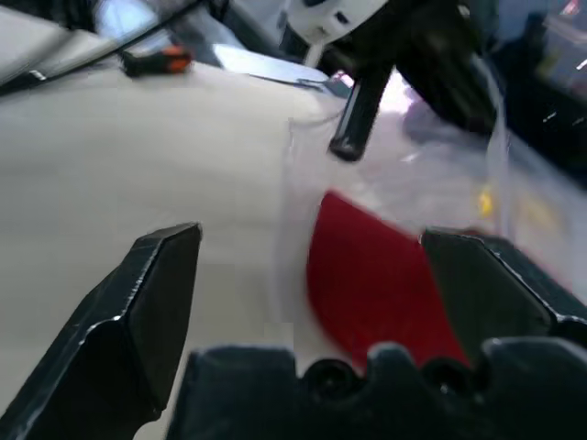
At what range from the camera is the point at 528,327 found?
0.202ft

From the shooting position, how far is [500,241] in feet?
0.247

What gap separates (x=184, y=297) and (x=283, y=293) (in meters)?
0.166

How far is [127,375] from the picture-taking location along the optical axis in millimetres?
61

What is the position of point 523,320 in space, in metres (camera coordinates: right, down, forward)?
(0.041, 0.018, 0.063)

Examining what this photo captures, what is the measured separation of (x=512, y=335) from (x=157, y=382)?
6.5 centimetres

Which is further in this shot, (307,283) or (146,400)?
(307,283)

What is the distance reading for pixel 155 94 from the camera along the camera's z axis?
386 millimetres

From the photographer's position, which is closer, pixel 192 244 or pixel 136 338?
pixel 136 338

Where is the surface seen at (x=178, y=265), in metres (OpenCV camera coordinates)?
(-0.025, 0.010, 0.080)

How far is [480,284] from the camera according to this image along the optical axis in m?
0.074

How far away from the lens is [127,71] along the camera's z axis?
386 mm

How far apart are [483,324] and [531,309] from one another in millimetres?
14

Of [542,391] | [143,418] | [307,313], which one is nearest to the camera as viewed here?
[542,391]

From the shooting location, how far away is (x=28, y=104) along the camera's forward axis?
287mm

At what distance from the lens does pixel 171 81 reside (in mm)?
425

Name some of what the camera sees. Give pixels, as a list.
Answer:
- red fabric [367, 276]

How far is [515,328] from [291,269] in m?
0.206
